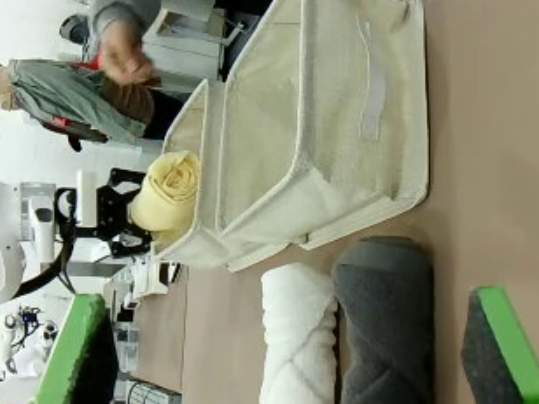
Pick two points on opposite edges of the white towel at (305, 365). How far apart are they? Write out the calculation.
True size ≈ 7.3 cm
Edges: (265, 365), (335, 366)
Size in the image = √((335 − 265)² + (366 − 365)²) = 70 px
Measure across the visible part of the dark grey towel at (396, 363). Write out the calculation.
True size ≈ 6.8 cm
Edges: (350, 364), (432, 363)
Size in the image = √((432 − 350)² + (364 − 363)²) = 82 px
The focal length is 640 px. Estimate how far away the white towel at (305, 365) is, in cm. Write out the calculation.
Distance from the camera = focal length × true size / size in the image = 640 × 7.3 / 70 = 66.7 cm
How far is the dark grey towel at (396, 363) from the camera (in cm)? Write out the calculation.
Distance from the camera = focal length × true size / size in the image = 640 × 6.8 / 82 = 53.1 cm
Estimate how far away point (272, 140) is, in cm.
81.1
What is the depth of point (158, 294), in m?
2.492
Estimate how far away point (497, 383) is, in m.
0.113
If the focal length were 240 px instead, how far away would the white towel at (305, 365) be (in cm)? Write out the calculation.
Distance from the camera = focal length × true size / size in the image = 240 × 7.3 / 70 = 25.0 cm
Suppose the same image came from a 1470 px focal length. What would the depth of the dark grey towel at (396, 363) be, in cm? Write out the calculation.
Distance from the camera = focal length × true size / size in the image = 1470 × 6.8 / 82 = 121.9 cm
